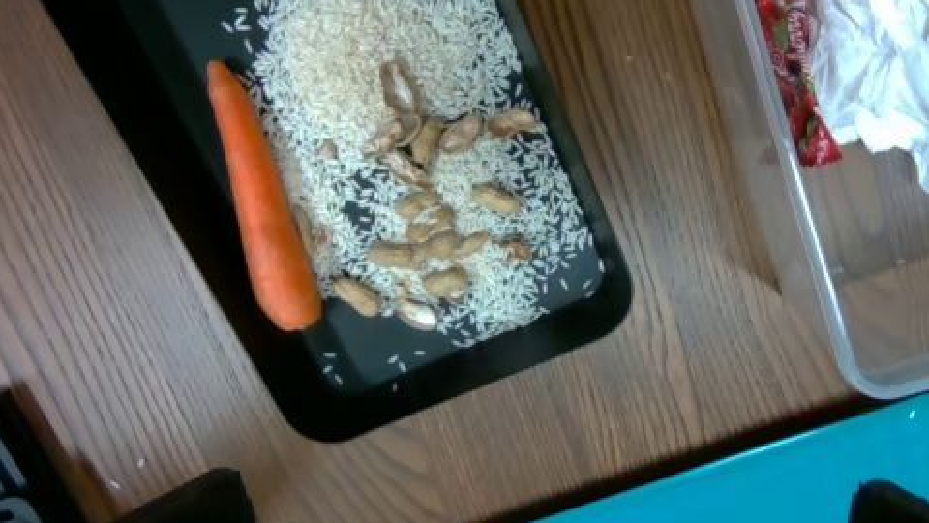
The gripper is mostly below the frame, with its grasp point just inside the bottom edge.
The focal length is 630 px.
What left/right and up/down correction puts the red wrapper at pixel 779,22 dead ahead of the jaws?
A: right by 4 inches / down by 2 inches B: right by 4 inches / up by 2 inches C: left by 4 inches / up by 2 inches D: left by 4 inches / down by 2 inches
B: right by 4 inches / up by 2 inches
What left/right and up/down correction puts the black tray at pixel 148,80 dead ahead of the jaws?
A: left by 8 inches / down by 1 inch B: right by 8 inches / up by 1 inch C: left by 8 inches / up by 1 inch D: right by 8 inches / down by 1 inch
C: left by 8 inches / up by 1 inch
Which way is the carrot at pixel 281,270 from the gripper, left or right?
A: left B: right
A: left
How far off is the carrot at pixel 281,270 from whoever took this picture?
A: 12 inches B: 19 inches
A: 12 inches
Can you tell how far the red wrapper at pixel 779,22 is from the camera?
A: 29 inches B: 18 inches C: 11 inches
C: 11 inches
